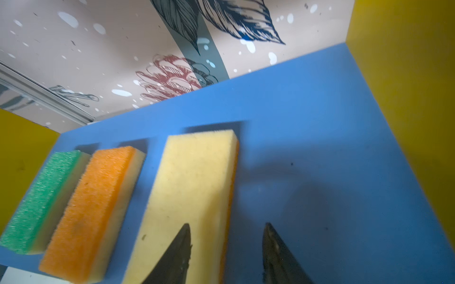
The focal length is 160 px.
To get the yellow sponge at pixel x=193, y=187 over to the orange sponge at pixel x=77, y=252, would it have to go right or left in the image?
left

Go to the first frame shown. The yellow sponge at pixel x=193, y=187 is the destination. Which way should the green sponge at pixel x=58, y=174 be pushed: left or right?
right

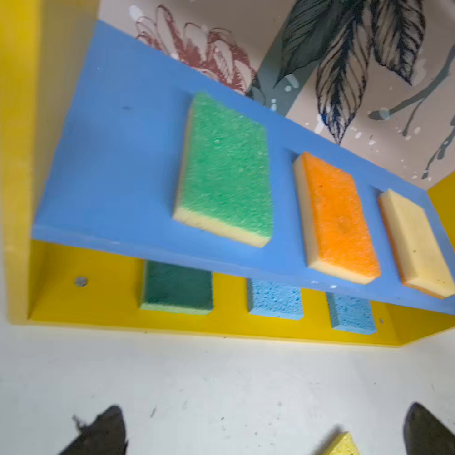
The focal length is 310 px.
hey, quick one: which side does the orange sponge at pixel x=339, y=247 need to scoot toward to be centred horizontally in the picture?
left

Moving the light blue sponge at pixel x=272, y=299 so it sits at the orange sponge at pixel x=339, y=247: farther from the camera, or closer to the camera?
closer

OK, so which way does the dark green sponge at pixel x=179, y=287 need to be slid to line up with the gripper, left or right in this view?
right

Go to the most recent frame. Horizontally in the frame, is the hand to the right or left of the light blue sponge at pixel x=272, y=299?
left

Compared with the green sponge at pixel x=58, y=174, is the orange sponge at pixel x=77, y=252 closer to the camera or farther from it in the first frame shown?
closer

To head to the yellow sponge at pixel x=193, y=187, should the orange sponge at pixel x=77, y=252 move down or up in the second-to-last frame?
up

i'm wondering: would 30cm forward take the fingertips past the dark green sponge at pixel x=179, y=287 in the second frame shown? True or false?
true

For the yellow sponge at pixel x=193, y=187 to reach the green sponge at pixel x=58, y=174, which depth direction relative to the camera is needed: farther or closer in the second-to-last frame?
farther

